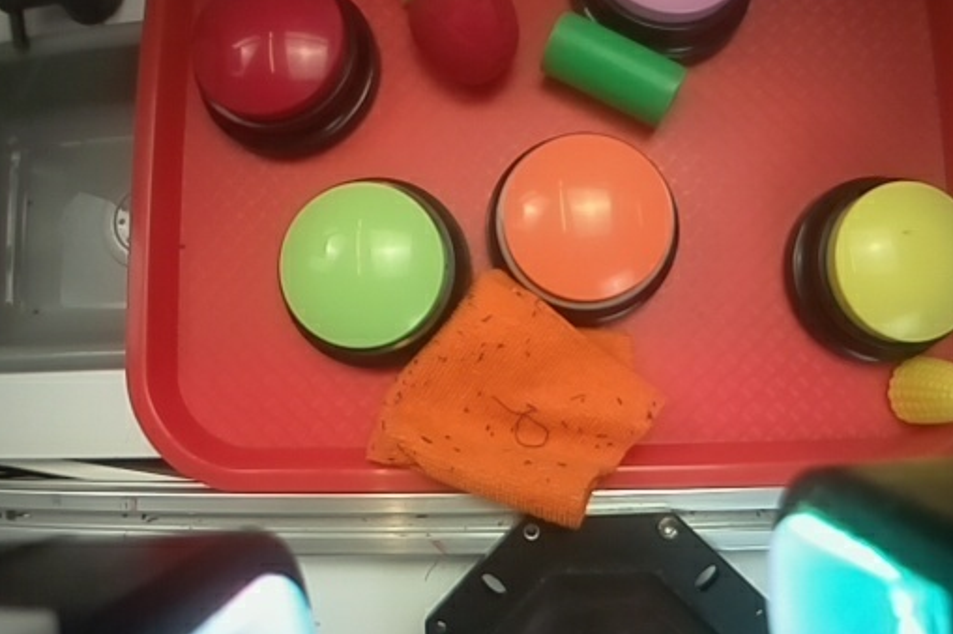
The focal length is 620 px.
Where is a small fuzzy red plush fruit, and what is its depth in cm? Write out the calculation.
Pixel: (461, 23)
Opposite edges: (419, 47), (513, 6)
Size in the image = √((513 − 419)² + (47 − 6)²) = 103 px
True size ≈ 4.6 cm
Depth = focal length × true size / size in the image = 620 × 4.6 / 103 = 27.7 cm
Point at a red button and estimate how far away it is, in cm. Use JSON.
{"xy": [270, 45], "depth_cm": 26.2}
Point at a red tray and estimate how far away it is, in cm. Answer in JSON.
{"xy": [762, 79], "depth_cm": 30.1}
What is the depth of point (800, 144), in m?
0.30
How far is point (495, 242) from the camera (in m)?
0.28
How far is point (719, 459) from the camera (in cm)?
28.2
